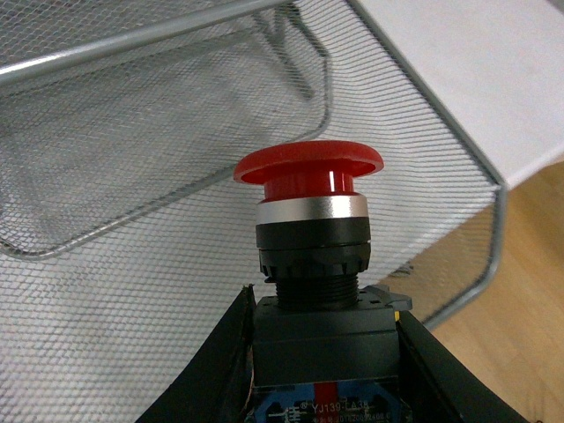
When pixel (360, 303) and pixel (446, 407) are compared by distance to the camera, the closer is pixel (446, 407).
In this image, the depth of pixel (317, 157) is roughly 0.080m.
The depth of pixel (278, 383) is 0.078m.
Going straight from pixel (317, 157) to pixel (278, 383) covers 0.052m.
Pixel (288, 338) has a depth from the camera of 0.080m.
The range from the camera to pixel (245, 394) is 0.082m.
